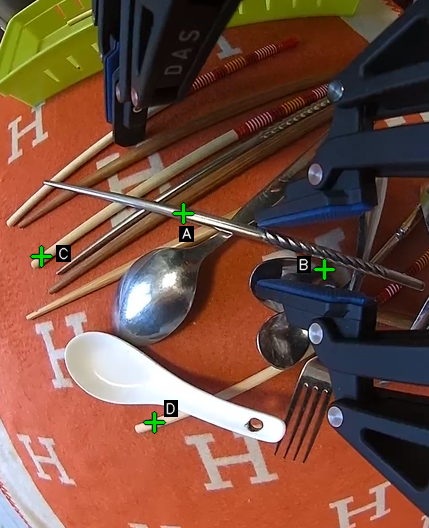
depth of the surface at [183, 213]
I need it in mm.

137 mm

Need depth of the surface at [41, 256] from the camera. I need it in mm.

150 mm

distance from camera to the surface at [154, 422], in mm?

137 mm

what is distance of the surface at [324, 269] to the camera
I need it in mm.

130 mm

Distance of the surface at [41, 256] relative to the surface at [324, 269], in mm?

163 mm

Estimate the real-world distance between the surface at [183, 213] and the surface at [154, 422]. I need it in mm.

117 mm

